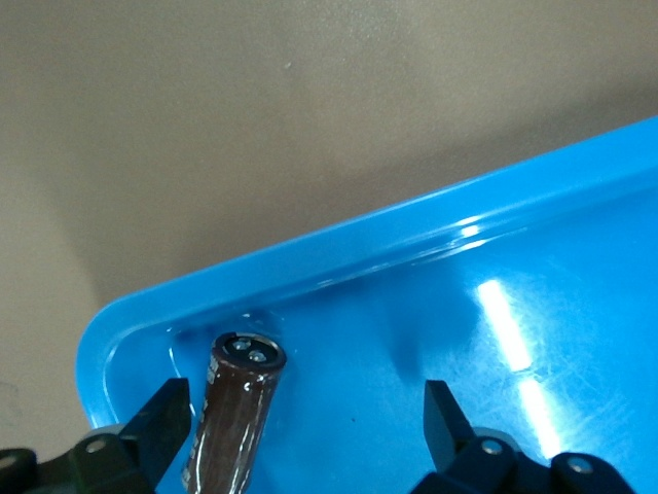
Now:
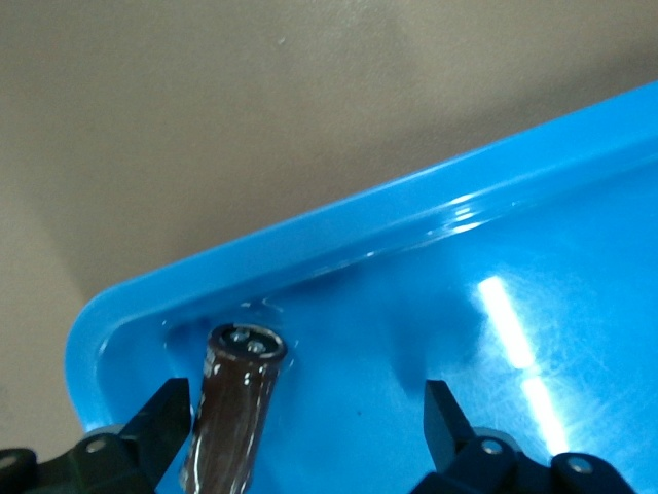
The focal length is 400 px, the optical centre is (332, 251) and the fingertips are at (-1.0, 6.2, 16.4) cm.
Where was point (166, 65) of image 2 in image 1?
[176, 84]
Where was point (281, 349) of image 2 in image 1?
[280, 359]
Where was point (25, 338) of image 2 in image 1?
[36, 338]
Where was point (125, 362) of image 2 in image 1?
[133, 365]
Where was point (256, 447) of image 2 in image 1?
[255, 450]
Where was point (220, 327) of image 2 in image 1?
[224, 336]
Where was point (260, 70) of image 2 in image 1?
[266, 92]
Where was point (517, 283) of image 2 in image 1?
[519, 295]
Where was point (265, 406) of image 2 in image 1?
[264, 411]
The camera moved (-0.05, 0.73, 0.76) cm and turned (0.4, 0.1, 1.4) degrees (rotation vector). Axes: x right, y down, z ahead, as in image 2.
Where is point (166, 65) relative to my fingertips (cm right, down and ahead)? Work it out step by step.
Match in image 1: (176, 84)
Lens distortion: small
Without the rotation = (176, 84) rotated by (-0.4, -0.1, -1.4) degrees = (172, 91)
Parallax in y = 91 − 65 = 26 px
Pixels from centre = 91 − 251 = -160 px
Depth = (focal length × move down − pixels from centre × move ahead) / parallax = (400 × 0.73 − (-160) × 0.76) / 26 = (292 − (-121.6)) / 26 = 413.6 / 26 = 15.9 cm
Right of the camera = (x − centre x) × depth / focal length = (166 − 332) × 15.9 / 400 = -6.6 cm
Down from the camera = (y − centre y) × depth / focal length = (65 − 251) × 15.9 / 400 = -7.4 cm
From the fingertips = (right, down, depth) − fingertips = (-6.6, -7.4, 15.9) − (-1.0, 6.2, 16.4) = (-5.6, -13.6, -0.5) cm
Between the fingers? no
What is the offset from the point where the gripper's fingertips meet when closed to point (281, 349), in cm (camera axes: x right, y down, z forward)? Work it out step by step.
Match in image 1: (280, 359)
Lens distortion: small
Without the rotation = (280, 359) rotated by (-0.4, -0.1, -1.4) degrees = (282, 363)
Parallax in y = 363 − 349 = 14 px
Pixels from centre = 363 − 251 = 112 px
Depth = (focal length × move down − pixels from centre × move ahead) / parallax = (400 × 0.73 − 112 × 0.76) / 14 = (292 − 85.12) / 14 = 206.88 / 14 = 14.8 cm
Right of the camera = (x − centre x) × depth / focal length = (281 − 332) × 14.8 / 400 = -1.9 cm
Down from the camera = (y − centre y) × depth / focal length = (349 − 251) × 14.8 / 400 = 3.6 cm
From the fingertips = (right, down, depth) − fingertips = (-1.9, 3.6, 14.8) − (-1.0, 6.2, 16.4) = (-0.9, -2.6, -1.6) cm
Between the fingers? no
